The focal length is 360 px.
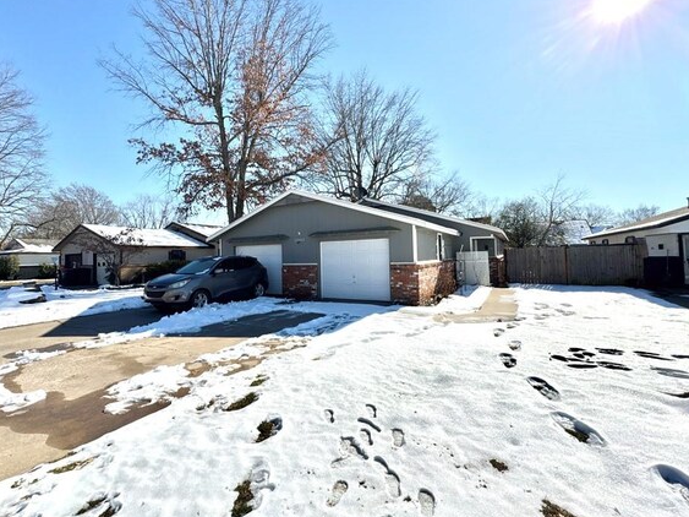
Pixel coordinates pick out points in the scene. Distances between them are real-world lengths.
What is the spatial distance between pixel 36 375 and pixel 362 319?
6120mm

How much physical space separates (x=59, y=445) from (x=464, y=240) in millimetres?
16912

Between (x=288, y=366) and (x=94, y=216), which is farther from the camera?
(x=94, y=216)

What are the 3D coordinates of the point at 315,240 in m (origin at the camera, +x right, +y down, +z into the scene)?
(-1.01, -0.61, 12.01)

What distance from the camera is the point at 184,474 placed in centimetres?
270

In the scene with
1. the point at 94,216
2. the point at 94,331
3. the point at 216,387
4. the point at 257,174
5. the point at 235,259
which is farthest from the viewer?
the point at 94,216

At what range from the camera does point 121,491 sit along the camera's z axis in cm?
253

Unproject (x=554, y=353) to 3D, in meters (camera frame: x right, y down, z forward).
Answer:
(3.05, 1.37, 5.45)

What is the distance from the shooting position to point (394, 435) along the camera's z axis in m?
3.22

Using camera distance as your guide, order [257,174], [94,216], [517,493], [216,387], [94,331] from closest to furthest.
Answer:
[517,493], [216,387], [94,331], [257,174], [94,216]

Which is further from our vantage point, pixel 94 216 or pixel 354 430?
pixel 94 216

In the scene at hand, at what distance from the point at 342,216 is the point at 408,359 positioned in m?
7.06

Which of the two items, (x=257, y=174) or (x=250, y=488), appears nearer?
(x=250, y=488)

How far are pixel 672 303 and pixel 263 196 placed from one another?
54.0ft

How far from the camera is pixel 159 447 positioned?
3.08m

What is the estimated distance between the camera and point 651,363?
4919 millimetres

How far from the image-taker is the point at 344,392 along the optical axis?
410 centimetres

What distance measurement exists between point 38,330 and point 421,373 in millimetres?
8962

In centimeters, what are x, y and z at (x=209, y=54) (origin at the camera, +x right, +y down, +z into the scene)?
(-700, -1057, 1795)

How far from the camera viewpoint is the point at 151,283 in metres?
9.94

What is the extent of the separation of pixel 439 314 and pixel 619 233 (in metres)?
16.3

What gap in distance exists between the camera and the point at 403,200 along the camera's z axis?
27.1m

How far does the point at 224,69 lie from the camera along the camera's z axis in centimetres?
1816
